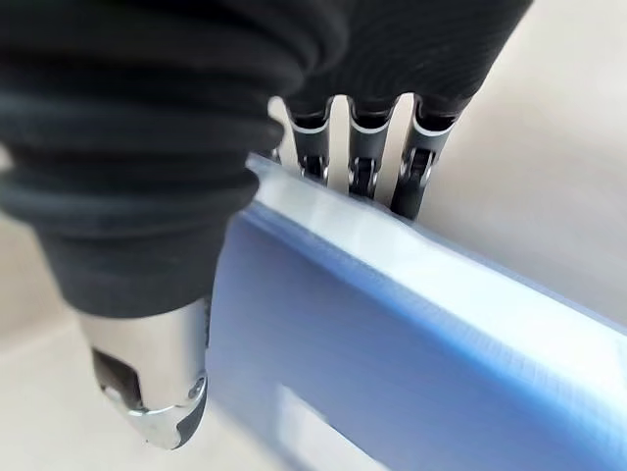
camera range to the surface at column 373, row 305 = 11 centimetres.
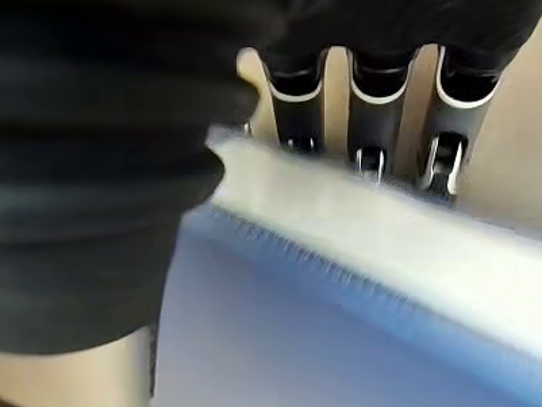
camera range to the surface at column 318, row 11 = 8 centimetres.
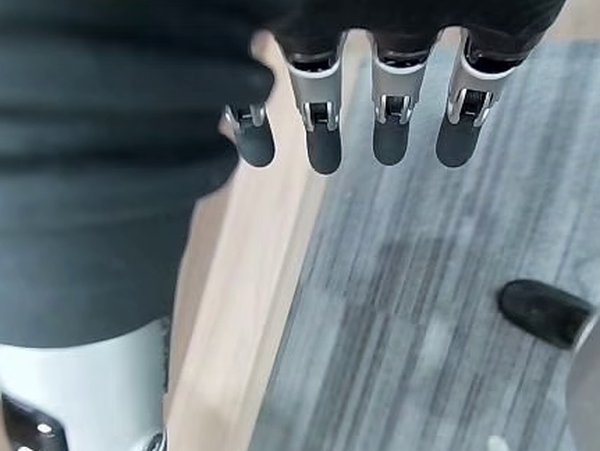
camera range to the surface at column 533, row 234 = 56 centimetres.
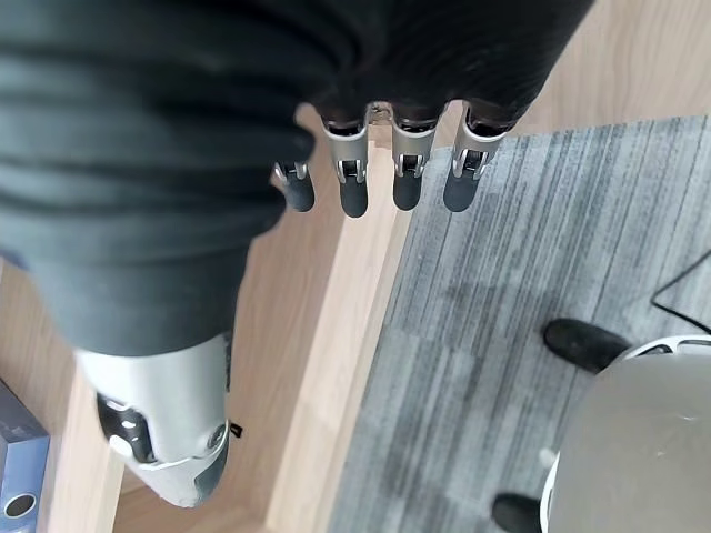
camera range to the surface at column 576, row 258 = 55 centimetres.
